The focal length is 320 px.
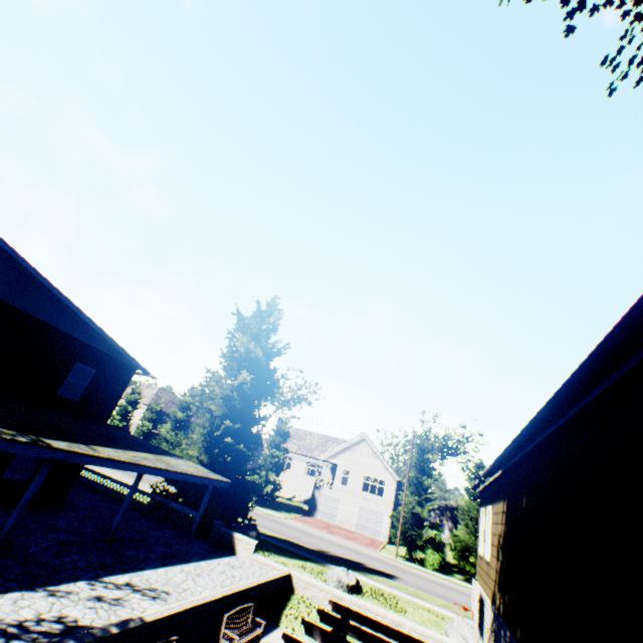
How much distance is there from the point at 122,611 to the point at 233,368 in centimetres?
1398

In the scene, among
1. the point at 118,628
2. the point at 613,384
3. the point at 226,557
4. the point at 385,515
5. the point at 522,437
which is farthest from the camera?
the point at 385,515

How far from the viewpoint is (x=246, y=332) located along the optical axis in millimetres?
22750

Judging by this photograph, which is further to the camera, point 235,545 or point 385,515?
point 385,515

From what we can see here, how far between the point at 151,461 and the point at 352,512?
32752 millimetres

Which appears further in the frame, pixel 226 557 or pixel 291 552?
pixel 291 552

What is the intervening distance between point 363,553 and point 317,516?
13.5m

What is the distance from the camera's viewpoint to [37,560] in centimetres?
949

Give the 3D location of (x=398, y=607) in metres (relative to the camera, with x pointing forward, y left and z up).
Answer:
(15.99, -3.82, -14.22)

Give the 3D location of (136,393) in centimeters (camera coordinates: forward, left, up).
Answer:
(5316, 3065, -1188)

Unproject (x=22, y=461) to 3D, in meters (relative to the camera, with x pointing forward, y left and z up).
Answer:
(16.83, 15.64, -7.34)

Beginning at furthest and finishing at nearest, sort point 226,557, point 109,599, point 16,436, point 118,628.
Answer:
point 226,557 > point 16,436 > point 109,599 > point 118,628

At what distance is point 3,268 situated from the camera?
1237 cm

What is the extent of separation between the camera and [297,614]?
517 inches

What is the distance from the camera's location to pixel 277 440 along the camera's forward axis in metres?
40.8

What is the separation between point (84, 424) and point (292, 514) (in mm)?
30914

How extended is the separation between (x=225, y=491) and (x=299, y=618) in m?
8.85

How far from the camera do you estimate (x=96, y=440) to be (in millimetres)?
12695

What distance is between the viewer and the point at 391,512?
3806 centimetres

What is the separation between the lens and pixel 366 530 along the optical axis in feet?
124

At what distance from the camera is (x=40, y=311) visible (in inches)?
535

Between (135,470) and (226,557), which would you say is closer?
(135,470)

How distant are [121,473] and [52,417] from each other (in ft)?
73.8
